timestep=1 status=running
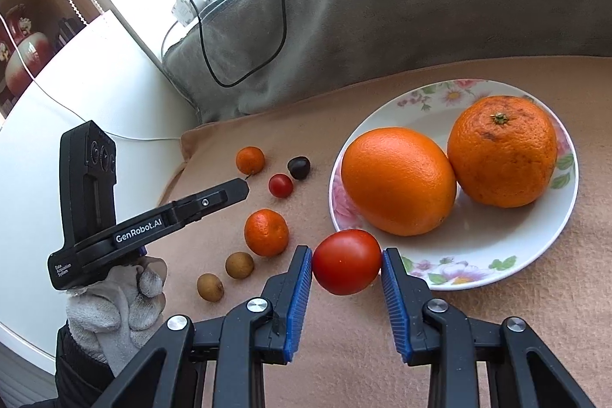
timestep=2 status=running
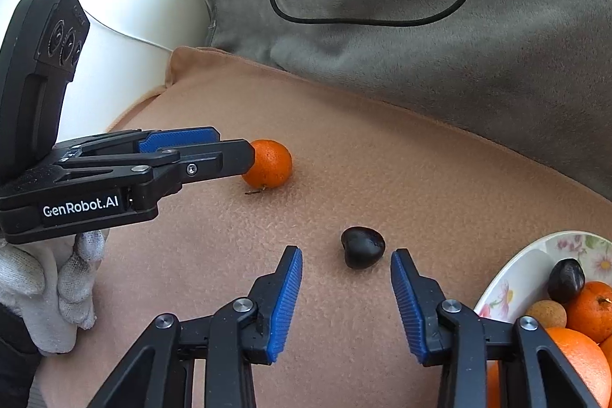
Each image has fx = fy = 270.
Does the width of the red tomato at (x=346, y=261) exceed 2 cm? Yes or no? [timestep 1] Yes.
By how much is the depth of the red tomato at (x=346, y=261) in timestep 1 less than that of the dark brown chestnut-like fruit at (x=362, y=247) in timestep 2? 3.0 cm.
